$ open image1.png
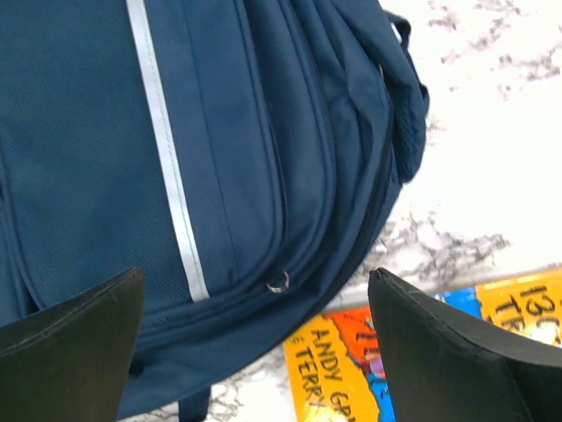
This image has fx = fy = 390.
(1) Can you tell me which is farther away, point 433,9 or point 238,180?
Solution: point 433,9
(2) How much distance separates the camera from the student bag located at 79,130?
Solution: around 8.9 inches
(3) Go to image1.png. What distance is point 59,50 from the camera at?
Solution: around 9.0 inches
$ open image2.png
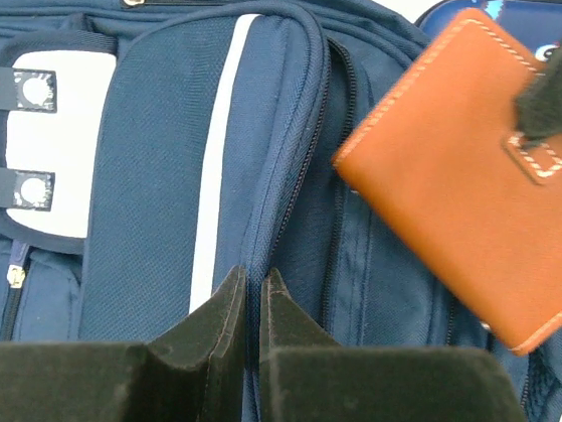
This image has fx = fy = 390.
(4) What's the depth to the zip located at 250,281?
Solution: around 5.1 inches
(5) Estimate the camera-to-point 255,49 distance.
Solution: around 6.5 inches
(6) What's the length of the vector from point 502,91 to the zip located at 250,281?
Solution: around 4.2 inches
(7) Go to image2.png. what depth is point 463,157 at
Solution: around 5.7 inches
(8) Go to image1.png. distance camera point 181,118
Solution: around 8.6 inches
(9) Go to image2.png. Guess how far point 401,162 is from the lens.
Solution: around 6.0 inches
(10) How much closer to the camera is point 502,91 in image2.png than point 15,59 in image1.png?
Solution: 3.6 inches
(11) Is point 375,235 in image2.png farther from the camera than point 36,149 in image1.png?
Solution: no
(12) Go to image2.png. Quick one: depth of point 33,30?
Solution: around 9.1 inches
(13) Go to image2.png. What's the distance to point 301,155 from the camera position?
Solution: around 5.5 inches
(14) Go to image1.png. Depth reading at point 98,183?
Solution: around 8.8 inches
